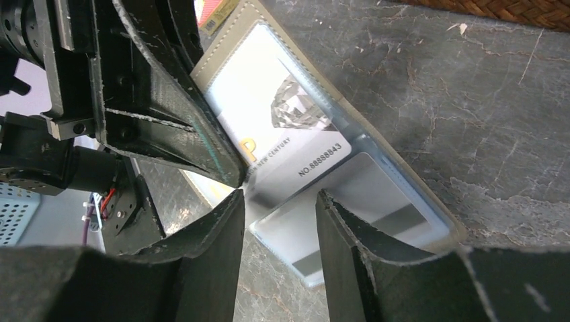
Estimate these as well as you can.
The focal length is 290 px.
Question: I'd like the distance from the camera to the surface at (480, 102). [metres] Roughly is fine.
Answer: 0.18m

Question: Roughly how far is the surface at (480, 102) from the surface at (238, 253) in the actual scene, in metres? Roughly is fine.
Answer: 0.17m

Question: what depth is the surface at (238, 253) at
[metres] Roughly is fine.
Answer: 0.12m

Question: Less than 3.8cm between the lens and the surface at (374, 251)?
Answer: Nope

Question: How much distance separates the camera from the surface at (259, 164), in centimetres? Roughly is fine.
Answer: 14cm

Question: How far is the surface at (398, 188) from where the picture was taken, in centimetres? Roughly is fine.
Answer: 13cm

